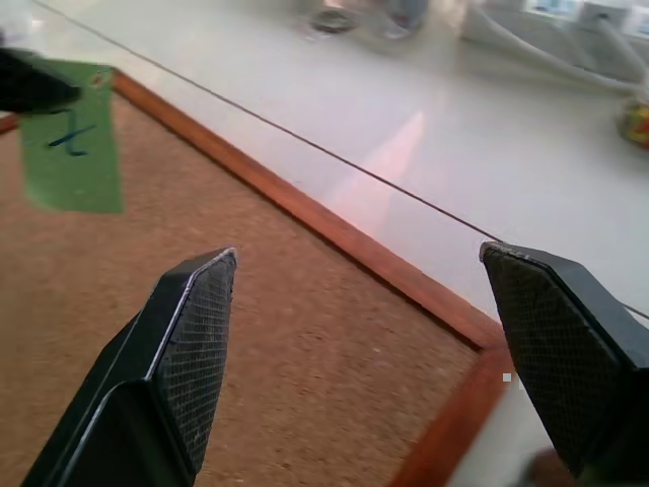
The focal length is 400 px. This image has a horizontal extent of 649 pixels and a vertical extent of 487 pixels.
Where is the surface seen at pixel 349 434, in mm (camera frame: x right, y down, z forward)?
(13, 86, 177)

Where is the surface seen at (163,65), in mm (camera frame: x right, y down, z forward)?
(-146, -167, 370)

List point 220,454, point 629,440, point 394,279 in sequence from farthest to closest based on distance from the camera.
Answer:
point 394,279, point 220,454, point 629,440

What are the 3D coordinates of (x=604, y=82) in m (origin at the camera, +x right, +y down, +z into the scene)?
(0.241, -0.136, 0.332)

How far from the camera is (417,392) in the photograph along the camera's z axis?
0.187 meters

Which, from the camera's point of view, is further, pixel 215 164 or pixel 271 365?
pixel 215 164

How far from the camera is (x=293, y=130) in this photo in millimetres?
313

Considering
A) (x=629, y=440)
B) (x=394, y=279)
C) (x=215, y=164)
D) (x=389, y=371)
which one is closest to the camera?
(x=629, y=440)

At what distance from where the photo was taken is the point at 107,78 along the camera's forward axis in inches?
7.96

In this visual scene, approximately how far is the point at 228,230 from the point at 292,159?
0.079 metres

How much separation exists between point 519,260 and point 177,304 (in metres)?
0.069

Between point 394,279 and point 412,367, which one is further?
point 394,279

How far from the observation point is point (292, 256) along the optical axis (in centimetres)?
23.8

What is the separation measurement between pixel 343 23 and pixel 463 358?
0.361m

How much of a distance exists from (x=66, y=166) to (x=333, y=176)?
16.3cm

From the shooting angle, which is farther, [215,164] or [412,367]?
[215,164]

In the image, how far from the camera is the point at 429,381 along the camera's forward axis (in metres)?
0.190

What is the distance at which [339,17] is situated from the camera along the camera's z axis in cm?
42.0

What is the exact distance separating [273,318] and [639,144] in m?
0.300

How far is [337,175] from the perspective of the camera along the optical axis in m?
0.285

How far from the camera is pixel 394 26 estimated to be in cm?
40.3

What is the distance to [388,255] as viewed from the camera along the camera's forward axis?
23.3cm

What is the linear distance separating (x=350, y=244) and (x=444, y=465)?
124mm
